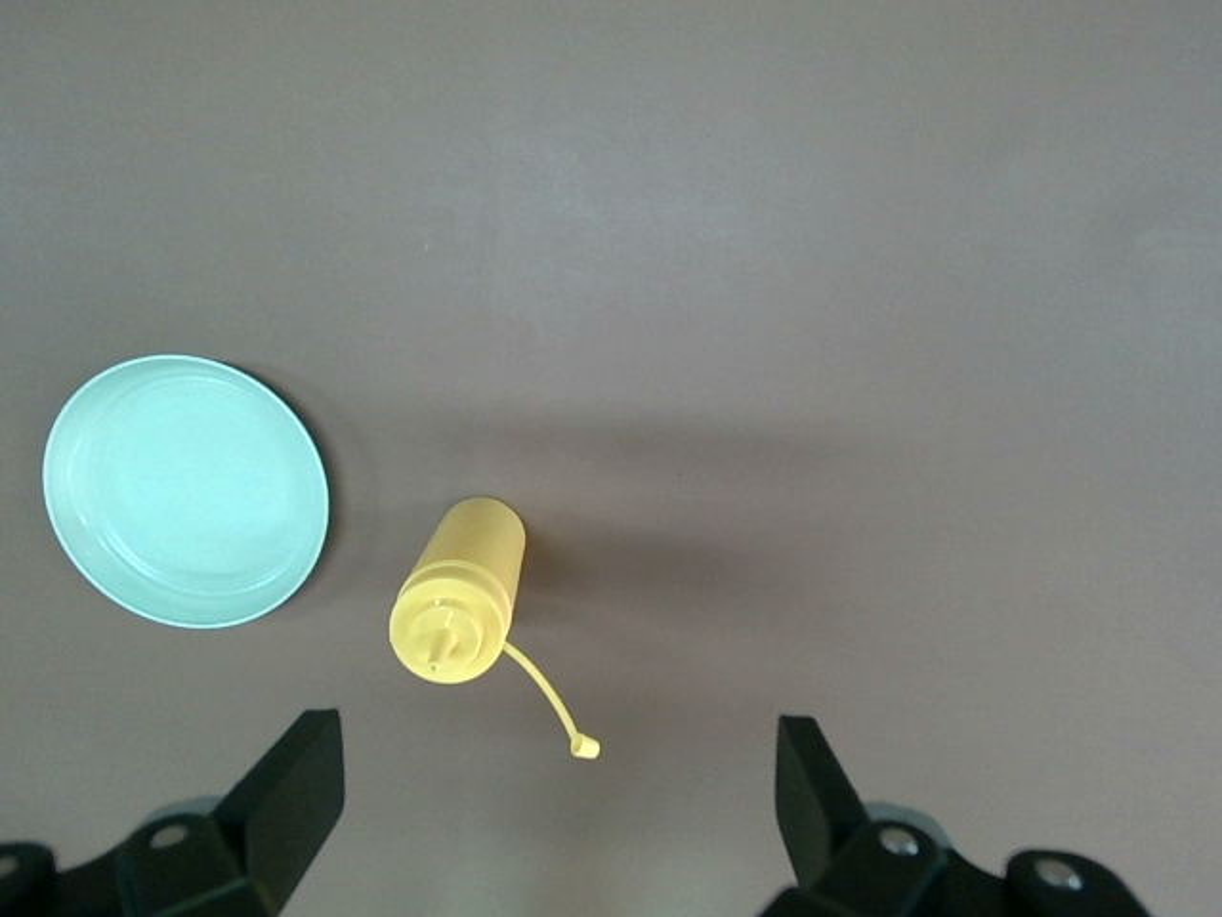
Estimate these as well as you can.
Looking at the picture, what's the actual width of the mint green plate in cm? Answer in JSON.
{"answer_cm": 19.8}
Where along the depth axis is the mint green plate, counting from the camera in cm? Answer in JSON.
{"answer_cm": 53.6}
